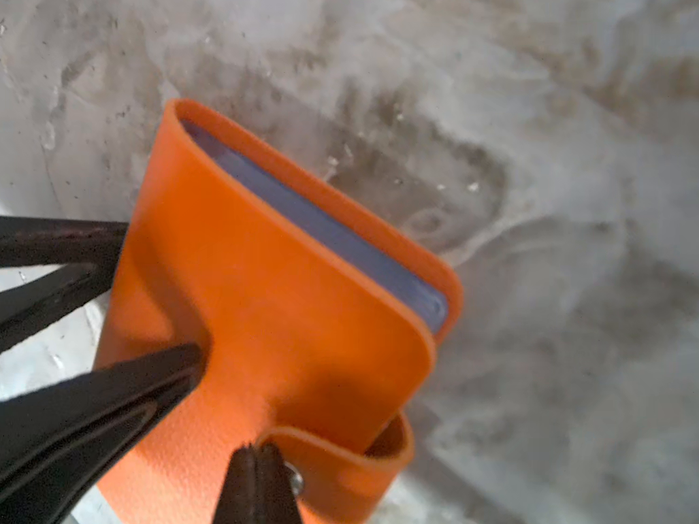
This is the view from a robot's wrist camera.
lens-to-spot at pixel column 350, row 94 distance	3.5 inches
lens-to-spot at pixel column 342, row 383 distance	3.5 inches
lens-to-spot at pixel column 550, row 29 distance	2.9 inches
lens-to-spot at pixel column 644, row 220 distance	3.1 inches
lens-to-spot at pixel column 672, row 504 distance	3.5 inches
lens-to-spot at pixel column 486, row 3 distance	3.0 inches
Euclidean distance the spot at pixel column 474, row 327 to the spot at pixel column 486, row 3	2.1 inches
